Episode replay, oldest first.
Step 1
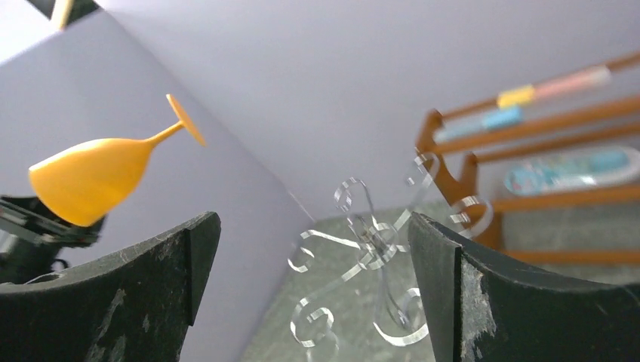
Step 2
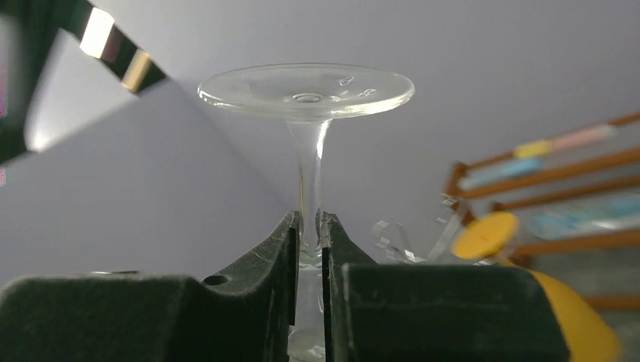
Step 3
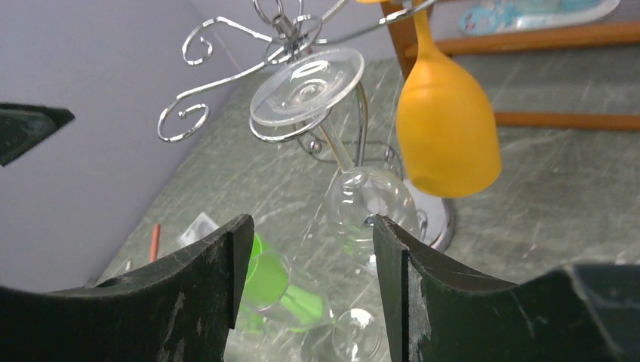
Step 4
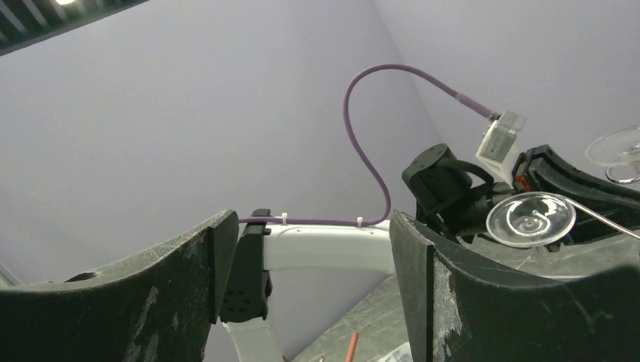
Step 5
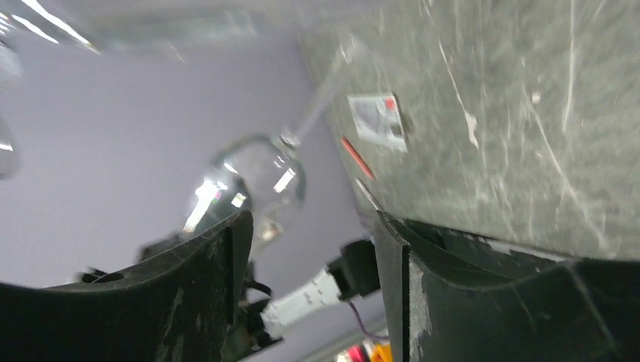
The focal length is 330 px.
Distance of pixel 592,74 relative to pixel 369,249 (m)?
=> About 0.380 metres.
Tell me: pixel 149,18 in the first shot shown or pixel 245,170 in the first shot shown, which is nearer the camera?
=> Pixel 149,18 in the first shot shown.
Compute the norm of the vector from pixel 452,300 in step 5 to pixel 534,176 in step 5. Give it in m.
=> About 0.268 metres.
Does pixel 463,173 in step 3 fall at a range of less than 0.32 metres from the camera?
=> Yes.
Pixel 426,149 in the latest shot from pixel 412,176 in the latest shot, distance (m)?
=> About 0.076 metres.
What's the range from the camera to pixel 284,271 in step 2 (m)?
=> About 0.093 metres.
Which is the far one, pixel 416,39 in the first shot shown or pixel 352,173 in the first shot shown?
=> Pixel 352,173 in the first shot shown.
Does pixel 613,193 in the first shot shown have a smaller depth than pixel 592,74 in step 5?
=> No.
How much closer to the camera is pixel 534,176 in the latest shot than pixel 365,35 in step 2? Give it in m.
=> 0.390 metres.
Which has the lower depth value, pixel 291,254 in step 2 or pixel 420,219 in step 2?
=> Pixel 291,254 in step 2.
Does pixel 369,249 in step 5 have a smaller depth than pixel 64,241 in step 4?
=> Yes.
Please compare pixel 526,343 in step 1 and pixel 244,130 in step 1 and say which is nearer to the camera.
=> Pixel 526,343 in step 1.
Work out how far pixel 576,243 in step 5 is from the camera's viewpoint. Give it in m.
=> About 0.263 metres.
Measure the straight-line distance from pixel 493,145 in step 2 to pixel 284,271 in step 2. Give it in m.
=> About 0.686 metres.
